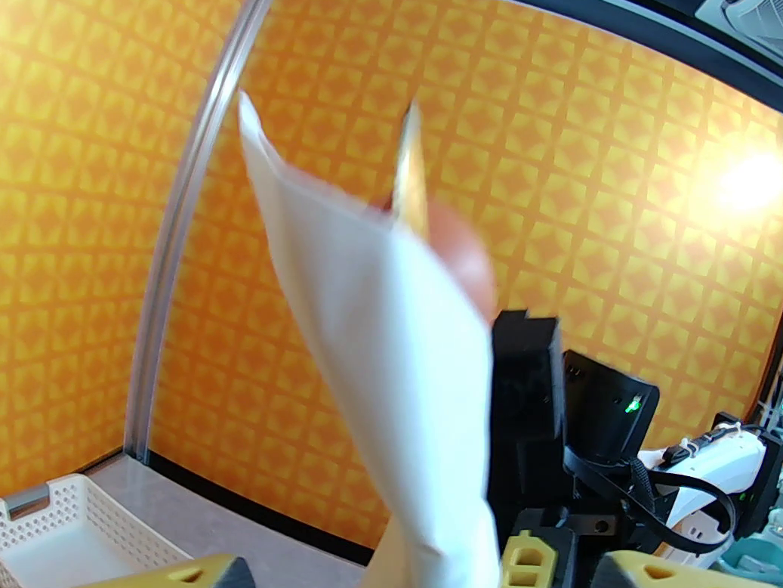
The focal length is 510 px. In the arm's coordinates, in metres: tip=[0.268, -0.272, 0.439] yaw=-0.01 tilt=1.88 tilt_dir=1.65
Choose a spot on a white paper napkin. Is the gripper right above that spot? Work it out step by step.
White paper napkin: pixel (397, 342)
Going straight down, the gripper lands at: (382, 556)
Gap right in the picture ≈ -0.009 m (measured in the arm's xy plane; from this camera angle, the point appears right of the landing spot)
Gap up in the picture ≈ 0.002 m
Picture right, in the arm's axes = (cos(yaw), sin(yaw)) = (cos(-0.01), sin(-0.01)) = (1.000, -0.010)
Picture up, in the arm's axes = (-sin(yaw), cos(yaw)) = (0.010, 1.000)
Move = gap right · picture right + gap up · picture up = -0.009 · (1.000, -0.010) + 0.002 · (0.010, 1.000) = (-0.009, 0.002) m
Goal = tip + move = (0.268, -0.272) + (-0.009, 0.002) = (0.259, -0.270) m
Length of the move = √((-0.009)² + 0.002²) = 0.009 m
Lined up (within 0.02 m)? 0.009 < 0.02, so yes
